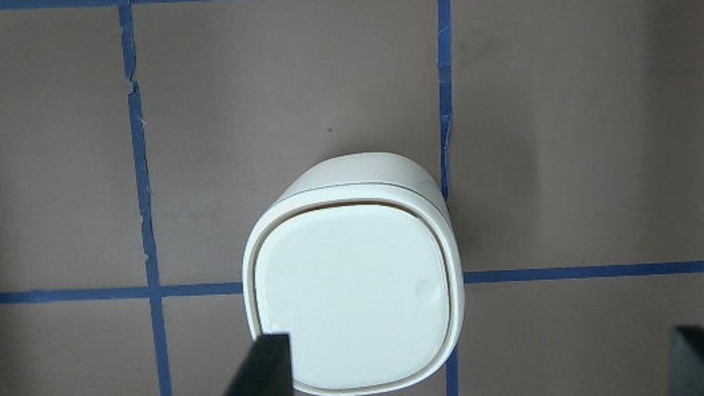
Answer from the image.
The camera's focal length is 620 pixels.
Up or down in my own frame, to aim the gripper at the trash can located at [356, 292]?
down
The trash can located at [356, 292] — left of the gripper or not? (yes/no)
yes
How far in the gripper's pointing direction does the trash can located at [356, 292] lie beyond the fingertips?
0.196 m
